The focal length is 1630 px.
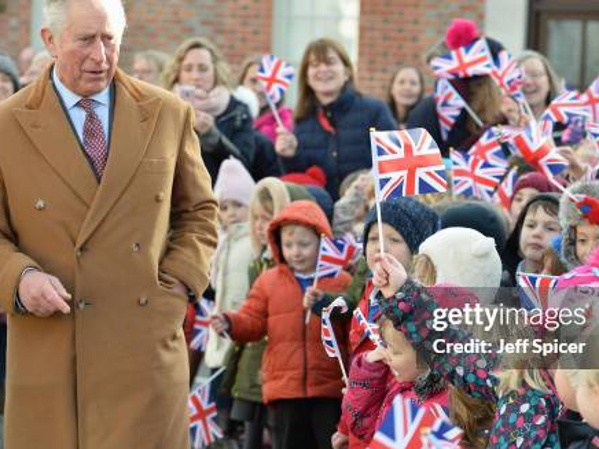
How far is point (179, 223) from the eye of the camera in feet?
16.8

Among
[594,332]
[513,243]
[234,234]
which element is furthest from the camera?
[234,234]

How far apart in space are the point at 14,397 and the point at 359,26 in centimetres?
1277

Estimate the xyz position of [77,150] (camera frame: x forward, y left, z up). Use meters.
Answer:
(4.88, 0.66, 0.22)

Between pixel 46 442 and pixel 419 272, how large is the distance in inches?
54.7

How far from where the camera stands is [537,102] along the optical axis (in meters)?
9.59

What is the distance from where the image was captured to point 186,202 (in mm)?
5121

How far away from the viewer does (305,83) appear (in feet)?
30.4

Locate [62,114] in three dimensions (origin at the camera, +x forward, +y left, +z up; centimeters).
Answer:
(492, 71, 33)

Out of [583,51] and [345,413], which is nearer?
[345,413]

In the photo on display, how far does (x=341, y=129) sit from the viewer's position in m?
9.12

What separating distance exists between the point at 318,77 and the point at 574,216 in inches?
131

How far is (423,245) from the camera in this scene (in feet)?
18.1

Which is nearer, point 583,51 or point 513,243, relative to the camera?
point 513,243

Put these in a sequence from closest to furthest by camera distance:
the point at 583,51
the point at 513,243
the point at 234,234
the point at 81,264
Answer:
the point at 81,264 < the point at 513,243 < the point at 234,234 < the point at 583,51

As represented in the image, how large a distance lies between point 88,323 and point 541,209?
2313 millimetres

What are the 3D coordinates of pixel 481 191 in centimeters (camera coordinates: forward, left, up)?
(776, -87, 16)

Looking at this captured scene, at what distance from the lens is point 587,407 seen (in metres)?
3.73

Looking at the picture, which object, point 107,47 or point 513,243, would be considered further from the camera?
point 513,243

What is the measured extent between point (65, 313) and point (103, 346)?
0.15m

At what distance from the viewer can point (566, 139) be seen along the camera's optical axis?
30.0 ft

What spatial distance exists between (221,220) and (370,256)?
103 inches

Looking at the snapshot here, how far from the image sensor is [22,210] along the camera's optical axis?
4867 mm
